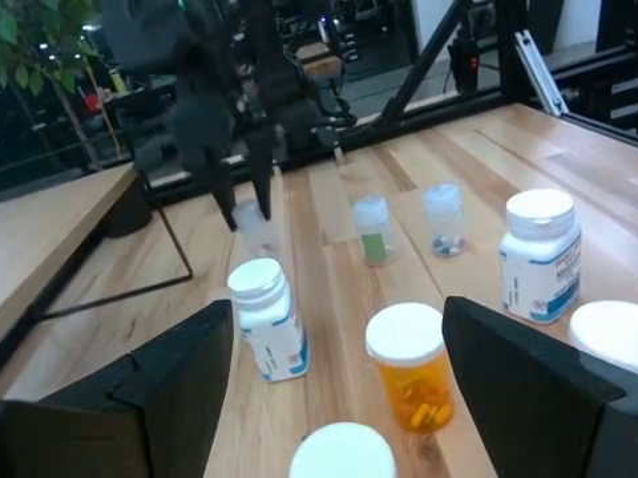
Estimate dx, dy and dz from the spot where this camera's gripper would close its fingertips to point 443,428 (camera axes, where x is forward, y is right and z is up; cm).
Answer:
(14.4, 6.8, -9.1)

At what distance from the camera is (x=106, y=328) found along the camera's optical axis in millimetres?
448

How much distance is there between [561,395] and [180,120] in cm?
32.6

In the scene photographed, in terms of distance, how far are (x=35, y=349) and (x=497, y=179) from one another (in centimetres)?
55.1

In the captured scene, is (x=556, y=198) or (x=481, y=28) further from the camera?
(x=481, y=28)

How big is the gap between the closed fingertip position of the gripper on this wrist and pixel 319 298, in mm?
290

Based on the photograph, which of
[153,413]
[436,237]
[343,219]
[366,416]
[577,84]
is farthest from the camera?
[577,84]

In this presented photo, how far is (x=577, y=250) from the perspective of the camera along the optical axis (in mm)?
287

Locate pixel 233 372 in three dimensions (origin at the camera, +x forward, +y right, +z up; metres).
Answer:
(0.340, -0.069, -0.107)

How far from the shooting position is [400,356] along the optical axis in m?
0.223

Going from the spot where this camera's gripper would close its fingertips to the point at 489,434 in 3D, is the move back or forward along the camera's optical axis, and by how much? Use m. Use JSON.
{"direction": "back", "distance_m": 0.024}

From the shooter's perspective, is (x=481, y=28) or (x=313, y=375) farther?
(x=481, y=28)

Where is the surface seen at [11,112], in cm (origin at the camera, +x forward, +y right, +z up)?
(301.3, -224.8, 92.8)

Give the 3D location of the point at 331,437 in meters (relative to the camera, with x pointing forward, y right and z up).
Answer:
(0.189, 0.005, -0.088)

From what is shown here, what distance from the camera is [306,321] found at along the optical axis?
0.373 m

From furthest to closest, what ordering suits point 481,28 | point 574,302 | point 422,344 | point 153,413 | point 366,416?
1. point 481,28
2. point 574,302
3. point 366,416
4. point 422,344
5. point 153,413

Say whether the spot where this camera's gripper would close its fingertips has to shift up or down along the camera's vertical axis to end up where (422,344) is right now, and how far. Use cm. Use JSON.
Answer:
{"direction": "down", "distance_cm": 3.5}

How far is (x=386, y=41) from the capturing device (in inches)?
124.86

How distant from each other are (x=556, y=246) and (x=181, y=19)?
28.7 centimetres

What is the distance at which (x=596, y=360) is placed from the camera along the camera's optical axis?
72 mm

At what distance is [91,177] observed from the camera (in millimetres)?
429

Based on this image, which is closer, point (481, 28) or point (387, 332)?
point (387, 332)

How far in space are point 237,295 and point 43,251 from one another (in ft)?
0.425

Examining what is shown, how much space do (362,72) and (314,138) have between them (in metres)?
2.671

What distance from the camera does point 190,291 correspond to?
471 millimetres

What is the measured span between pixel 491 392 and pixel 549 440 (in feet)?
0.055

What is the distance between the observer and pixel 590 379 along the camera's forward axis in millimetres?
65
